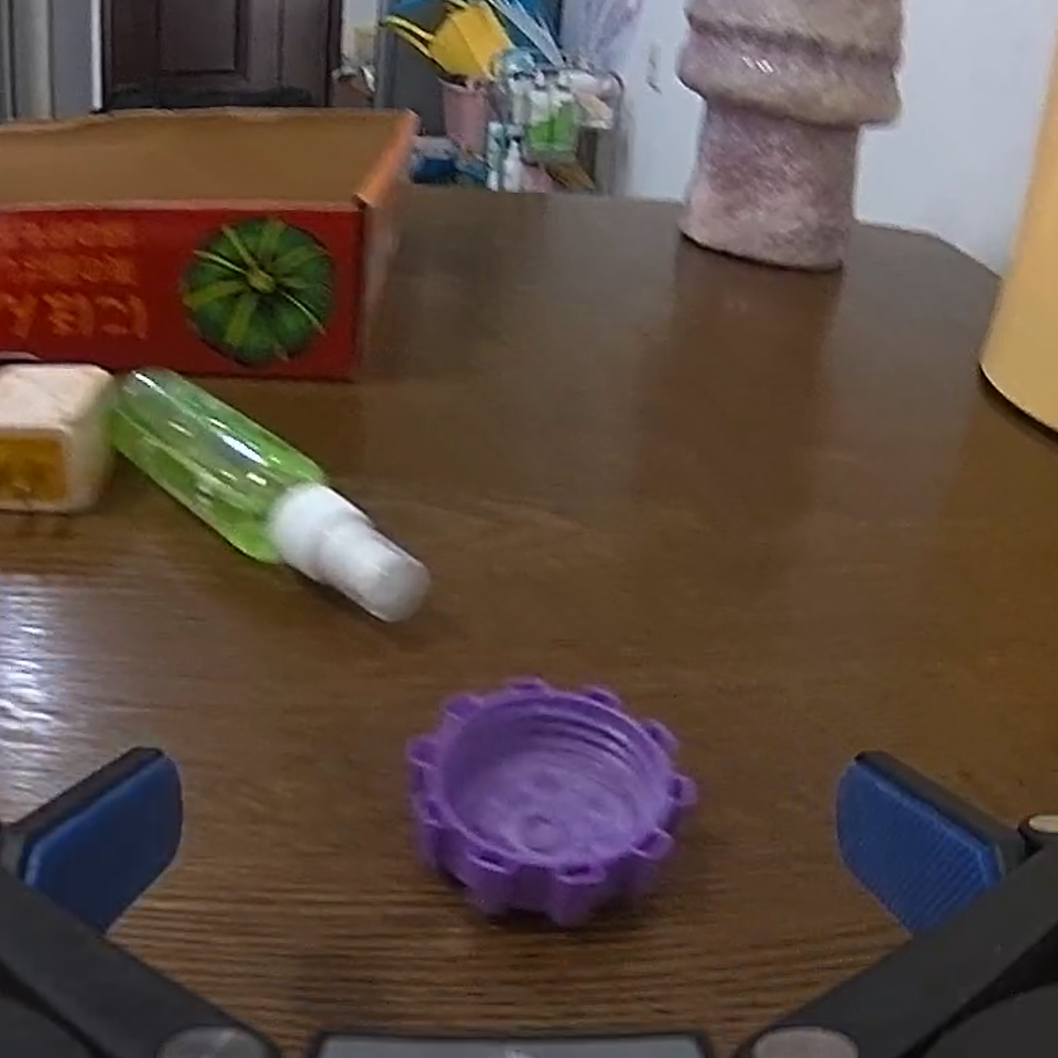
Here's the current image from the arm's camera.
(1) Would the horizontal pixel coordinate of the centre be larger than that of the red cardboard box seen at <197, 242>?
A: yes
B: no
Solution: A
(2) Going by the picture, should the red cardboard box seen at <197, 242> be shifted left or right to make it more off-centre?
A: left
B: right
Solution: A
